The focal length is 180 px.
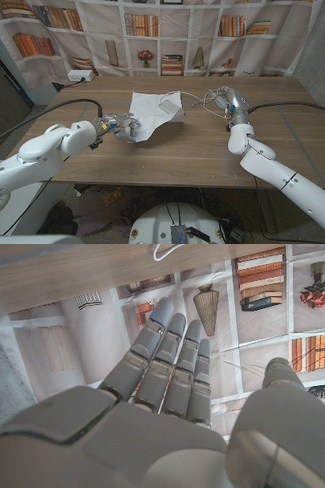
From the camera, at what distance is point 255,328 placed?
20.04 inches

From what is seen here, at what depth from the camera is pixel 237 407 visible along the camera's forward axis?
573 millimetres

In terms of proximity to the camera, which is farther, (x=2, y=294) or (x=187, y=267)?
(x=187, y=267)

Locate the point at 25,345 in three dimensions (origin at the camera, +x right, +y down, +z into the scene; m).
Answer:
(-0.404, -0.055, 0.626)

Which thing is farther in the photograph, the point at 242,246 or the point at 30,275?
the point at 242,246

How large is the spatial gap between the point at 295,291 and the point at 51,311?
2.352ft

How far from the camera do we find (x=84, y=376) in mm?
623

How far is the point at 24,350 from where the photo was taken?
0.63 m

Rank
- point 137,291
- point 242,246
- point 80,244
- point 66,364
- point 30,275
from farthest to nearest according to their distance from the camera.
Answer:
point 66,364
point 137,291
point 242,246
point 30,275
point 80,244

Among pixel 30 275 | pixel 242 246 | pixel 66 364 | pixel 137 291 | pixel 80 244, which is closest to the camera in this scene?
pixel 80 244

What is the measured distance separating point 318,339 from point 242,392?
0.28 meters

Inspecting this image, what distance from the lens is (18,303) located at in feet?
1.66

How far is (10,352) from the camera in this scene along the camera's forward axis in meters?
0.62

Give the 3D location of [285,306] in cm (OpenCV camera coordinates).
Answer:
(36.7, -16.5, 48.0)

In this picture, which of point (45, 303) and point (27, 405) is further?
point (27, 405)

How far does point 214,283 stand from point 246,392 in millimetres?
336

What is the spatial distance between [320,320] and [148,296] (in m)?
0.52

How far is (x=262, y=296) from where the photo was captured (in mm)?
488

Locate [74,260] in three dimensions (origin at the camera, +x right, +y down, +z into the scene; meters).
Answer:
(-0.137, -0.158, 0.327)

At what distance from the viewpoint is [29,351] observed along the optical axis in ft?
2.07

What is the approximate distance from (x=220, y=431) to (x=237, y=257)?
511mm

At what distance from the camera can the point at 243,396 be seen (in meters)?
0.56

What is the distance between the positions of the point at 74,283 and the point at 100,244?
17.1cm
